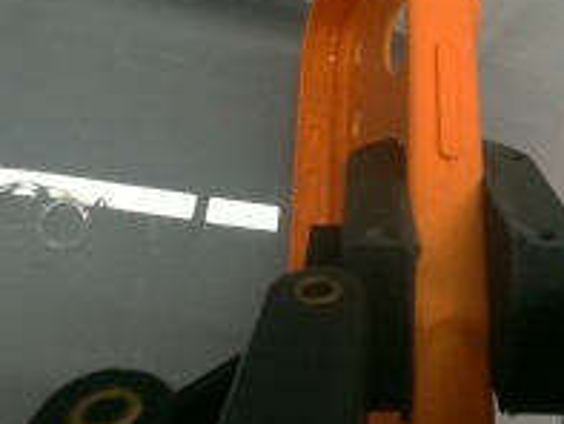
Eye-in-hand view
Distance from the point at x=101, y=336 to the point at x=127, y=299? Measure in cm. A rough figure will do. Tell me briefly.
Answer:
I'd say 1 centimeter.
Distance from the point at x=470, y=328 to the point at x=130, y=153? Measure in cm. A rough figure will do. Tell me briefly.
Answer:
I'd say 12 centimeters.
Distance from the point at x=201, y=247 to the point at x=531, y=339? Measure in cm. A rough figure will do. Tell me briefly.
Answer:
I'd say 11 centimeters.
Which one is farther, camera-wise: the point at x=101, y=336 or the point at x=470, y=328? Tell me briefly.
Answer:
It's the point at x=101, y=336.
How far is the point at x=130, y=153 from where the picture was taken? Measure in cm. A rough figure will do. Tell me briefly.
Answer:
17 centimeters, roughly.
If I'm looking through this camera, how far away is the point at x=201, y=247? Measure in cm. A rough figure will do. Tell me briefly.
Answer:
About 17 centimeters.
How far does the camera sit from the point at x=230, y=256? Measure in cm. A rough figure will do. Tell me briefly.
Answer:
Somewhere near 17 centimeters.
